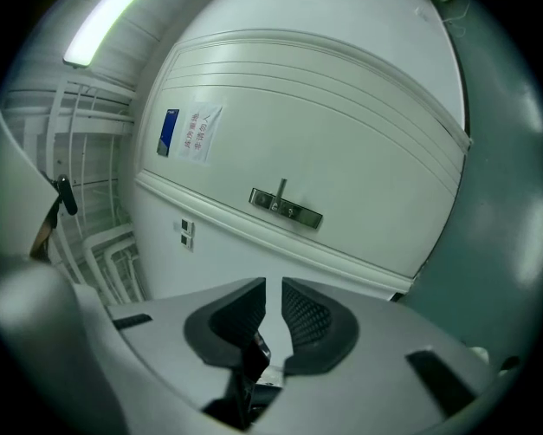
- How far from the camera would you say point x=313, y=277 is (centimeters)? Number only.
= 64.4
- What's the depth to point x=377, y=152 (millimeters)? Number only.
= 428
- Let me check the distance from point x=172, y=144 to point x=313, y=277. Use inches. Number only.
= 42.7
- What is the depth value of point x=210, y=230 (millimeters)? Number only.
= 686
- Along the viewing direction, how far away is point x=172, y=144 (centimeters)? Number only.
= 58.5
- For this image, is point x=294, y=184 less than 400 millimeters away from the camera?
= Nope.
